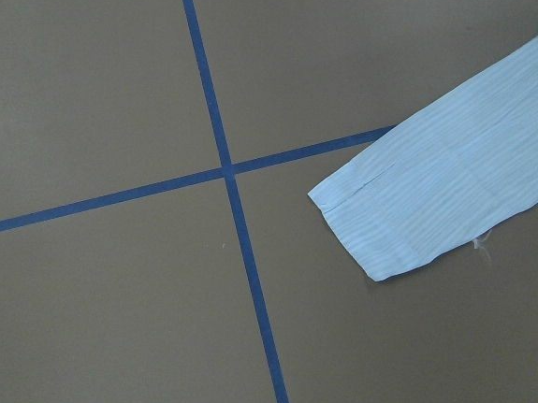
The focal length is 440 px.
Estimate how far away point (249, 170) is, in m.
0.41
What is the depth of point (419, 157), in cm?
39.9
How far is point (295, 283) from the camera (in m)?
0.39
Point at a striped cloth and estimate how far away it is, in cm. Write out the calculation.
Position in the image: (451, 172)
Edges: (420, 111), (493, 225)
Span in the image = sqrt((493 - 420)^2 + (225 - 111)^2) = 135 px
Physical span ≈ 12.1 cm
Distance from the camera = focal length * physical span / span in the image = 440 * 12.1 / 135 = 39.4 cm
